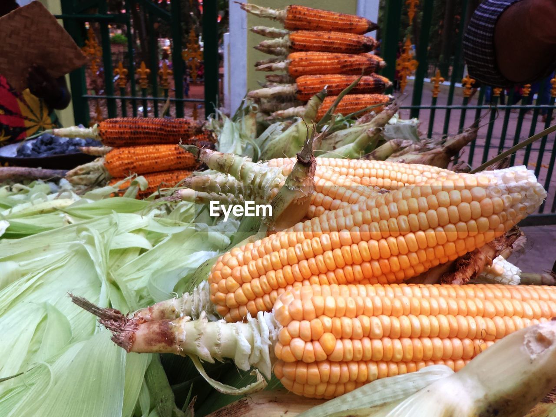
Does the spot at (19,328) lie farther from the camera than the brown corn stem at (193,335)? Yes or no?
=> Yes.
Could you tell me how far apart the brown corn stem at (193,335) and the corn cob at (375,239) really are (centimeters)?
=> Straight line: 10.6cm.
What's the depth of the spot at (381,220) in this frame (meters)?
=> Somewhere near 0.268m.
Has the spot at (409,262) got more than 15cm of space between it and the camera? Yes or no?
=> Yes.
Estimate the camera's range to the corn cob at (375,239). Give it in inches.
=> It's about 10.5in away.
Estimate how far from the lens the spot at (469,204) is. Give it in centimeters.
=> Somewhere near 25.8cm.
